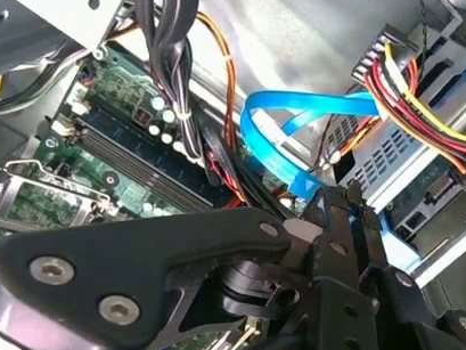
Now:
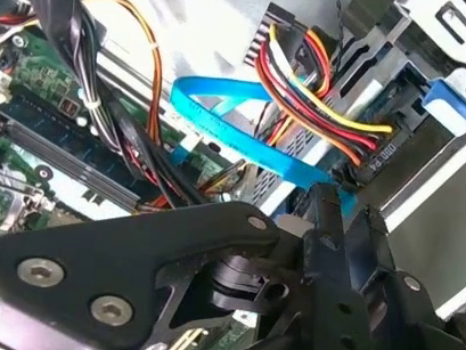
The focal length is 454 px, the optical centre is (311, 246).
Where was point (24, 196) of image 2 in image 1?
[91, 202]
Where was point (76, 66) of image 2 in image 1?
[173, 80]
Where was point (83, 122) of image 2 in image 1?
[156, 131]
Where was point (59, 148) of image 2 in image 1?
[134, 156]
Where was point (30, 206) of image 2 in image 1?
[95, 212]
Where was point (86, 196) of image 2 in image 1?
[149, 201]
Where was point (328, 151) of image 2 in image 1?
[432, 160]
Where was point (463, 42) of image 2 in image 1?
out of view
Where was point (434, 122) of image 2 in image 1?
out of view
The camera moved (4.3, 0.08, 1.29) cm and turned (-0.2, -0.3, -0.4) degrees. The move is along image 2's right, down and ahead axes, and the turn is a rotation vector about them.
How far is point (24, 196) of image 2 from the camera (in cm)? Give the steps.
Same point in image 1: (91, 202)
Lens distortion: small
Without the rotation = (91, 202) rotated by (0.2, 0.3, 0.4) degrees = (94, 199)
Parallax in x = 94 - 24 = 70 px
Pixels from centre = 94 - 311 = -217 px
Depth = (focal length * move right - pixels from centre * move ahead) / parallax = (454 * 4.3 - (-217) * 1.29) / 70 = (1952.2 - (-279.93)) / 70 = 2232.13 / 70 = 31.9 cm
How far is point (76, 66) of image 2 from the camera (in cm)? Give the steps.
Same point in image 1: (173, 80)
Lens distortion: small
Without the rotation = (173, 80) rotated by (0.2, 0.3, 0.4) degrees = (177, 78)
Parallax in x = 177 - 76 = 101 px
Pixels from centre = 177 - 311 = -134 px
Depth = (focal length * move right - pixels from centre * move ahead) / parallax = (454 * 4.3 - (-134) * 1.29) / 101 = (1952.2 - (-172.86)) / 101 = 2125.06 / 101 = 21.0 cm
